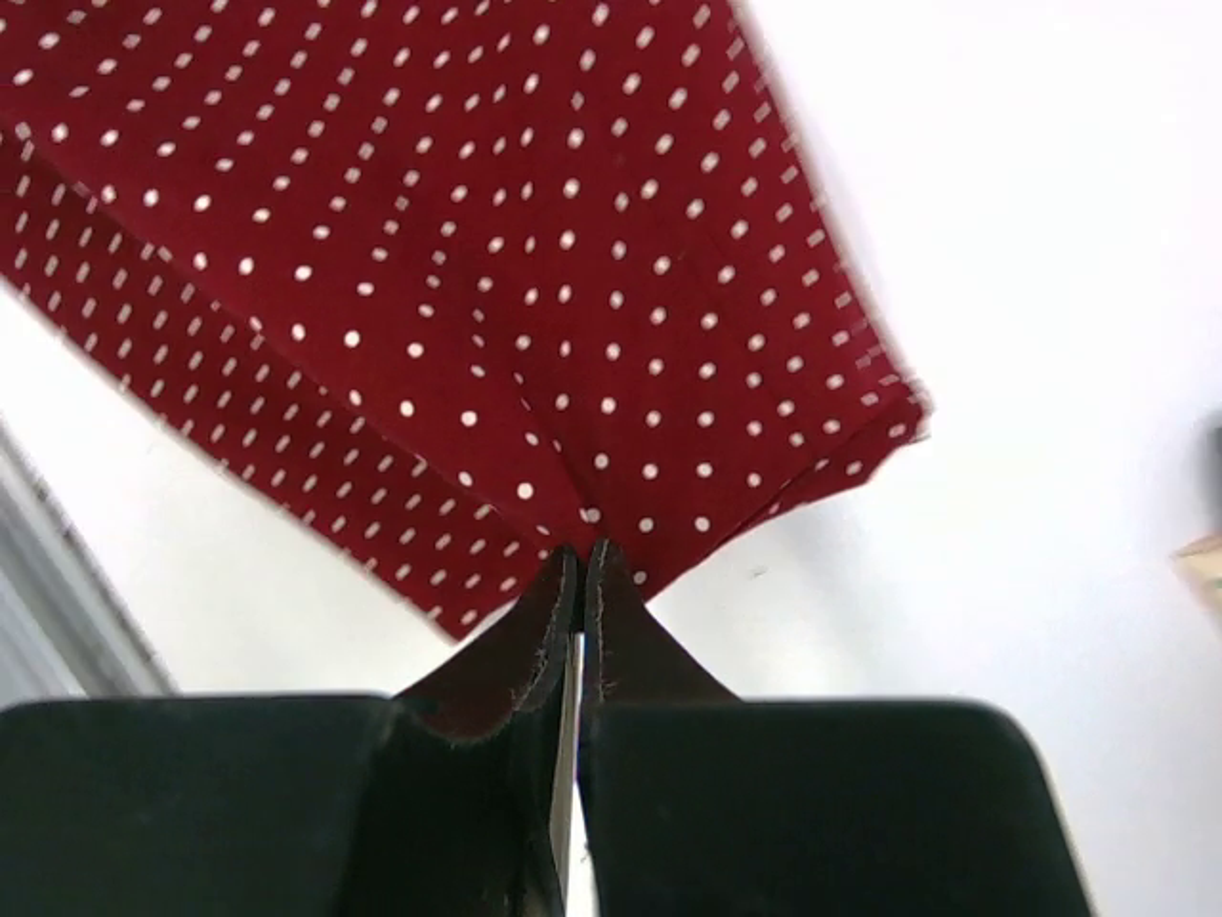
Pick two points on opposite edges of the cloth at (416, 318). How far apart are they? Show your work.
True size ≈ 27.3 cm
Endpoints: (48, 318), (869, 318)
Apparent size = 869 - 48 = 821 px
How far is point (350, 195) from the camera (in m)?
0.218
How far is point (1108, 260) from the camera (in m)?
0.233
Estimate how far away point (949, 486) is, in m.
0.254
